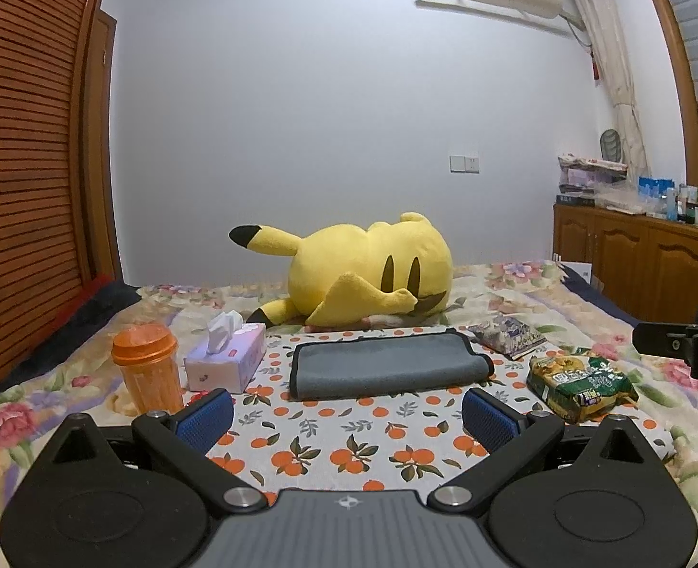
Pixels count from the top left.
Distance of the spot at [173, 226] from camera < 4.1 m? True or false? true
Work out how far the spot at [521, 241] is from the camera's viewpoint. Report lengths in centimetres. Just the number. 191.9
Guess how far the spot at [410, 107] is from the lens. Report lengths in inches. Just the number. 67.6
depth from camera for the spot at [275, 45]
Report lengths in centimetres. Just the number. 158.4
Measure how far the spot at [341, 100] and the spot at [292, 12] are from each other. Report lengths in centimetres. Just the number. 63.9
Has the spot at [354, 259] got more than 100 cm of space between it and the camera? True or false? false
